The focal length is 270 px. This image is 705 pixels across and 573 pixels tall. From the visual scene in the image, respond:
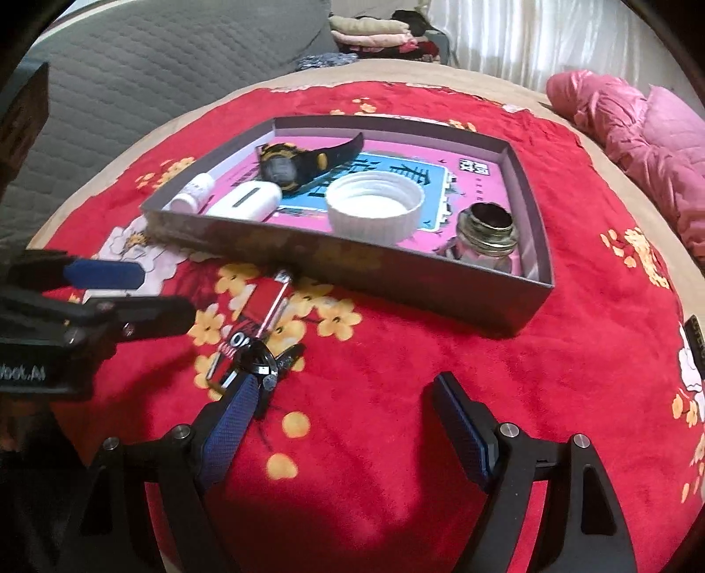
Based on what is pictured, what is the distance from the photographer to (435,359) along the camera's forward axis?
0.12 meters

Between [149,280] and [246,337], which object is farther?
[149,280]

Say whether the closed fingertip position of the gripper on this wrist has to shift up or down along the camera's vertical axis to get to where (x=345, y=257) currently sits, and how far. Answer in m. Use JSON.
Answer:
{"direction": "up", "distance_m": 0.059}

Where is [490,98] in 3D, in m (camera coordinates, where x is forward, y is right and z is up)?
(0.525, 0.402, 0.577)

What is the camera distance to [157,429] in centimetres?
10.5

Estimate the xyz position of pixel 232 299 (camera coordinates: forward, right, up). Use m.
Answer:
(0.160, -0.072, 0.002)

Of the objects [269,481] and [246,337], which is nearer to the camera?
[269,481]

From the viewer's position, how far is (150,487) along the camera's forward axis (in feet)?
0.28

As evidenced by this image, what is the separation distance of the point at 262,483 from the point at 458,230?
155 mm

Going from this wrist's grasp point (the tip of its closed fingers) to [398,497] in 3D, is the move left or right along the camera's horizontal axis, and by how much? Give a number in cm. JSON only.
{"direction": "right", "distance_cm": 1.9}

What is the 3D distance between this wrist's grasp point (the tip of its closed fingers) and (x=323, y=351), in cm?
1.9

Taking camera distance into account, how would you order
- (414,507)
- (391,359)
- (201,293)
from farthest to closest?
(201,293) → (391,359) → (414,507)

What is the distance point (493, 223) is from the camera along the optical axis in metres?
0.12

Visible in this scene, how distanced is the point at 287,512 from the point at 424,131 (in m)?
0.34

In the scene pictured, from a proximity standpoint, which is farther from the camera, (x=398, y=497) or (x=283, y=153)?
(x=283, y=153)

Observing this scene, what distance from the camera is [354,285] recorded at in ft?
0.49

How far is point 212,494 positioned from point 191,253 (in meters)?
0.17

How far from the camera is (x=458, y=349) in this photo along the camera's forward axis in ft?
0.42

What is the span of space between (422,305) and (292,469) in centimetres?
10.2

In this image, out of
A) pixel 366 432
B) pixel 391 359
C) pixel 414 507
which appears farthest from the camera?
pixel 391 359

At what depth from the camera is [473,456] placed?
0.07 m

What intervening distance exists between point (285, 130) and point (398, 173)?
0.634ft

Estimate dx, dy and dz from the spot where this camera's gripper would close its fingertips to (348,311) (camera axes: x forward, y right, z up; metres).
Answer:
(0.016, -0.001, 0.032)

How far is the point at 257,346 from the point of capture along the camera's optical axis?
0.401 ft

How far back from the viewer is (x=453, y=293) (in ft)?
0.41

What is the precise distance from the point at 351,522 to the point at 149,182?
41.3 cm

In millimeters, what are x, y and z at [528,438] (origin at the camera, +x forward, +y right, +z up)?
(63, 56, -42)
